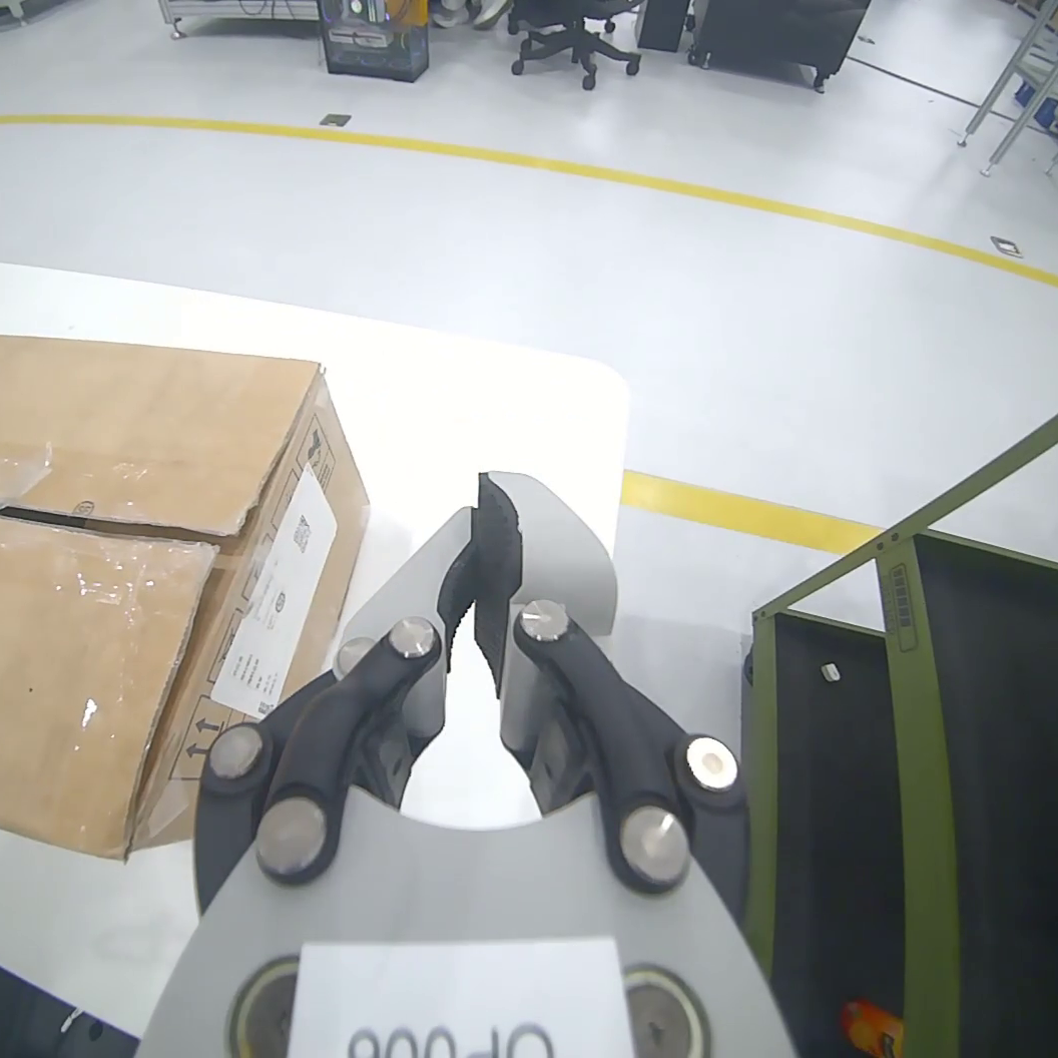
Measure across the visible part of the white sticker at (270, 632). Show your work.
Physical size: about 12.8 cm
Endpoints: (239, 710), (325, 497)
Size in the image = sqrt((325 - 239)^2 + (710 - 497)^2) = 230 px
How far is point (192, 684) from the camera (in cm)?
19.6
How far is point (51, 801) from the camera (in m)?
0.173
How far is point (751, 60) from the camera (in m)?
2.383
